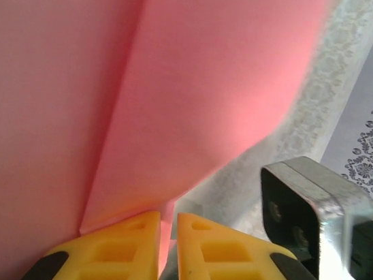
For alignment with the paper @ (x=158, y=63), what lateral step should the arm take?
0.5 centimeters left
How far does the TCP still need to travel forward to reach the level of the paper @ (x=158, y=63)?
about 4.0 centimeters
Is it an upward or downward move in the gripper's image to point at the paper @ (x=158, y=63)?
up
